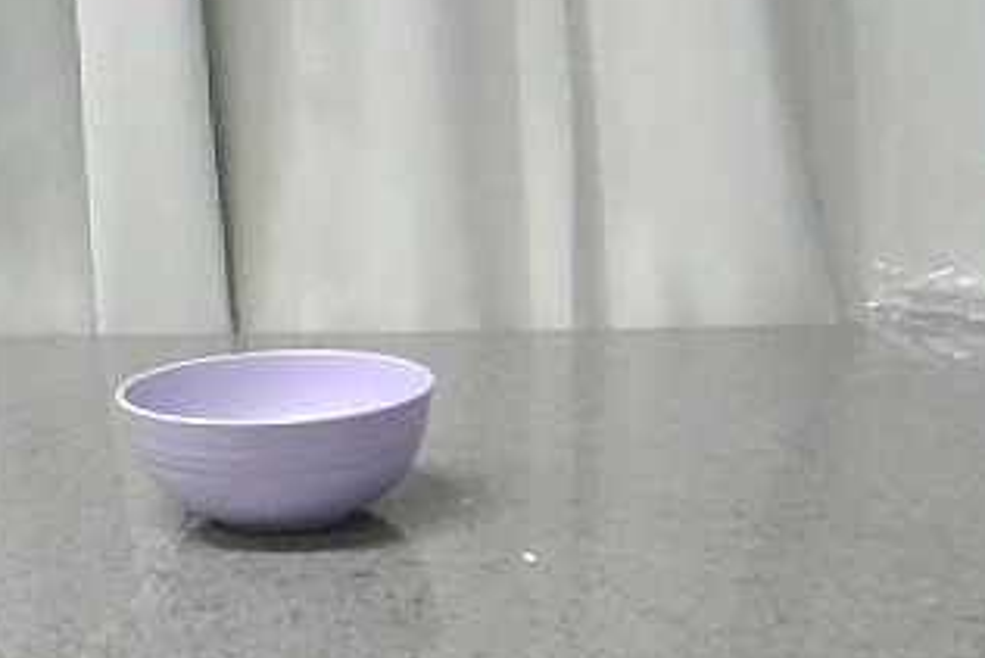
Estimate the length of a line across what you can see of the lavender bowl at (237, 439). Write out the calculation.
Actual size ≈ 11.4 cm
Edges: (135, 439), (422, 439)
Size in the image = 422 − 135 = 287 px
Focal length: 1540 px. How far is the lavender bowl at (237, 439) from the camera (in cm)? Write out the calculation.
Distance from the camera = focal length × actual size / size in the image = 1540 × 11.4 / 287 = 61.2 cm
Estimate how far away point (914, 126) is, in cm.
102.4
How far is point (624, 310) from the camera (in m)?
1.058
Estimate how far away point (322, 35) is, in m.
1.020
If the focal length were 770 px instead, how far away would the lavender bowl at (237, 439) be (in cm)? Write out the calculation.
Distance from the camera = focal length × actual size / size in the image = 770 × 11.4 / 287 = 30.6 cm
